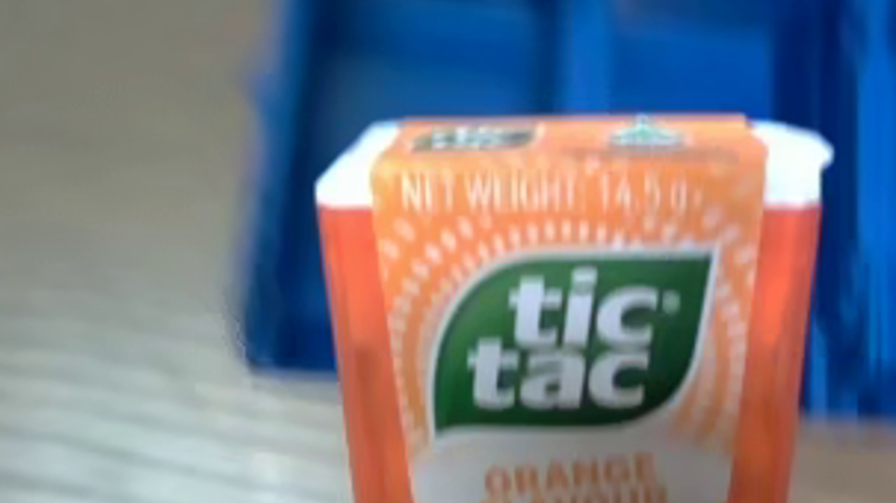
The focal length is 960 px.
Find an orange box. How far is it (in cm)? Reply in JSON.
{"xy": [569, 255], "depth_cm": 7.0}
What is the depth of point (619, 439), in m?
0.073
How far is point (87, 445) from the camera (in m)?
0.327
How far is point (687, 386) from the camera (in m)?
0.072
